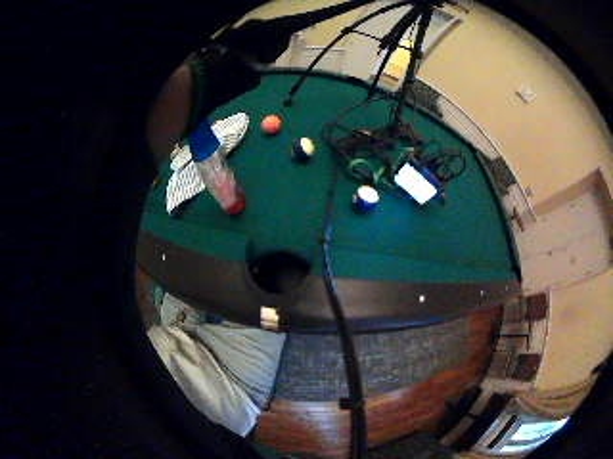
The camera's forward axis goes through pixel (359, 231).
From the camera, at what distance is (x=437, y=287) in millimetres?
327

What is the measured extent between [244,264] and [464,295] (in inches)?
20.29

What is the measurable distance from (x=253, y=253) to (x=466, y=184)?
87.4cm

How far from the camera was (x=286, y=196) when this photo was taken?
31.4 cm

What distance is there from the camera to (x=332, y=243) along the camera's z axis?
0.318 meters

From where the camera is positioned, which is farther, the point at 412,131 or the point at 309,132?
the point at 412,131

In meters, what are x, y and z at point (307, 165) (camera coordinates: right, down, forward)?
(-0.132, -0.168, 0.363)

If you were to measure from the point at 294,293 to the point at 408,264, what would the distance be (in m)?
0.238

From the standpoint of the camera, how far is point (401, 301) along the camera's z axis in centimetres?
28.6

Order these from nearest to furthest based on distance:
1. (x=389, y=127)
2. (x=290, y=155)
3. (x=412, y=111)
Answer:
(x=290, y=155), (x=389, y=127), (x=412, y=111)

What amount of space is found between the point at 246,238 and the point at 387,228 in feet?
1.019

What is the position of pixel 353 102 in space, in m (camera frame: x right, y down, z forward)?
(-0.029, -0.631, 0.593)

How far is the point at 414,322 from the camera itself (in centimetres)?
27.5

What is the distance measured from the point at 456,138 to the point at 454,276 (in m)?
1.149

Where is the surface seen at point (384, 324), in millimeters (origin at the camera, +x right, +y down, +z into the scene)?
(46, 173, 257)

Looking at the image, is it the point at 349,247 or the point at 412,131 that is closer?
the point at 349,247

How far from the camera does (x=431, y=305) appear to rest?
30.4 centimetres

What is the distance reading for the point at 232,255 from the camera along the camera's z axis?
0.696 ft

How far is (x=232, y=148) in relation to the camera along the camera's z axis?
309 mm

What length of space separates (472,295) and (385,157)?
0.496m

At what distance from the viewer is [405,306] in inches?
11.18

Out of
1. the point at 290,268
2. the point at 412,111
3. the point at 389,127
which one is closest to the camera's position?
the point at 290,268

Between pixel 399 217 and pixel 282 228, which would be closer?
pixel 282 228
